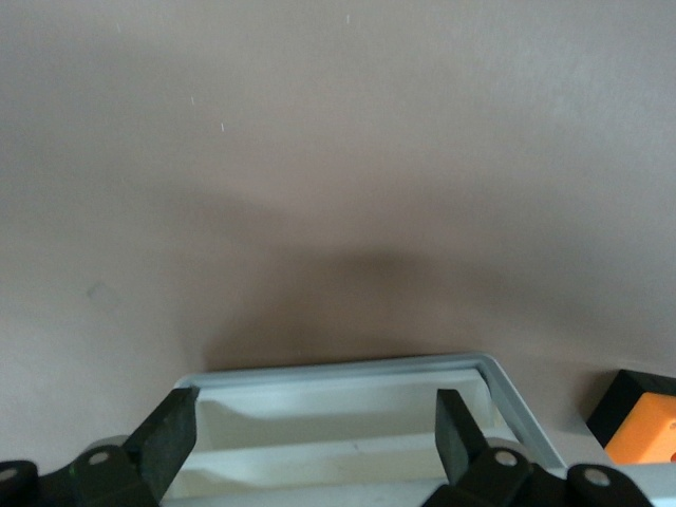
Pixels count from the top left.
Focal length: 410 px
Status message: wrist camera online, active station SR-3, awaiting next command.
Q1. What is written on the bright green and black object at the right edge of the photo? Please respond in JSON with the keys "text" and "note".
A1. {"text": null, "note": "The object at the right edge is orange and black, not green and black, and no writing is legible on it."}

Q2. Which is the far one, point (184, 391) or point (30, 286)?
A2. point (30, 286)

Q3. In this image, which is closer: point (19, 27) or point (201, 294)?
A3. point (19, 27)

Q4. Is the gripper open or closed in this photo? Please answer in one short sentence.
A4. The gripper is open, with its two fingers apart.

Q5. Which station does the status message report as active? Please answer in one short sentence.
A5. The active station is SR-3.

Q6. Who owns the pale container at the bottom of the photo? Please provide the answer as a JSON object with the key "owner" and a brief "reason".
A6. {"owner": null, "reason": "The photo does not show who owns the container, so this cannot be determined."}

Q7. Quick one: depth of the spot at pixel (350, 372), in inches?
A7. about 14.1 inches

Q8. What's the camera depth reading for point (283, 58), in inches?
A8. about 10.5 inches

